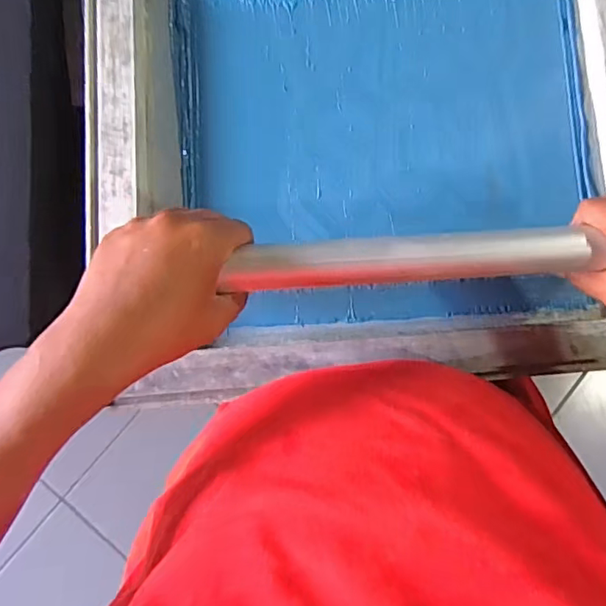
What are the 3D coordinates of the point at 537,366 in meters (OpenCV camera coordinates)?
(0.191, 0.049, 0.412)

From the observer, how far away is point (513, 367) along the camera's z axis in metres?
0.414

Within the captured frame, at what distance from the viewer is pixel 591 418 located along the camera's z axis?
1.360m

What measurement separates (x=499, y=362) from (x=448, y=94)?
23.8 cm

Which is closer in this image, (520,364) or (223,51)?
(520,364)

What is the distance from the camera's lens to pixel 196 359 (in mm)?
436

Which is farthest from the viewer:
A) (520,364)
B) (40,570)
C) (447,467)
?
(40,570)

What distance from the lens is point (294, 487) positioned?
28.6 centimetres

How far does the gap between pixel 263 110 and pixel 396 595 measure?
37.2 centimetres

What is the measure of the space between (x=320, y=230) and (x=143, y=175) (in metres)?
0.157

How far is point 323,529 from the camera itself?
0.262 metres

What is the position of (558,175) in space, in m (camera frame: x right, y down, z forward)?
(0.227, -0.114, 0.428)

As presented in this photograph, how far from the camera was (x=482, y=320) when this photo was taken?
1.439ft

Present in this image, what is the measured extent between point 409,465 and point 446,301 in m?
0.195

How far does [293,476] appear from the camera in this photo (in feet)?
0.959

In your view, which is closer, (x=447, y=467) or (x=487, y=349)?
(x=447, y=467)

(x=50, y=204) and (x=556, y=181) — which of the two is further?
(x=50, y=204)

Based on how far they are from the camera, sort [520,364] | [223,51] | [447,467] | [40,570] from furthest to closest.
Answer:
[40,570] → [223,51] → [520,364] → [447,467]

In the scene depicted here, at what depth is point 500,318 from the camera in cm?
43.7

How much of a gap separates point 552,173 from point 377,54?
0.189 m

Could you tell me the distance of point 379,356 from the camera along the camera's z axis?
412mm

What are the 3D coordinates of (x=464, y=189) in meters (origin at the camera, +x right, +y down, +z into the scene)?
(0.144, -0.102, 0.439)

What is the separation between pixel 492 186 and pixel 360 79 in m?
0.151
